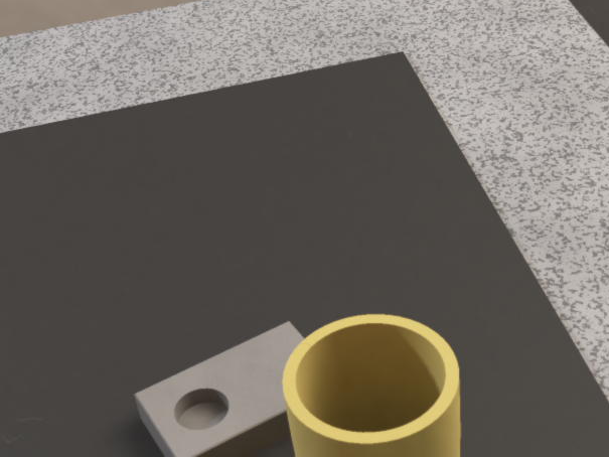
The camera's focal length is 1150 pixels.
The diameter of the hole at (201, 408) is 2cm.
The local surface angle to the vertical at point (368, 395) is 2 degrees.
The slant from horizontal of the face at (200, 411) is 0 degrees.
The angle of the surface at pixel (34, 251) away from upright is 90 degrees.
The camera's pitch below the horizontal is 38 degrees.
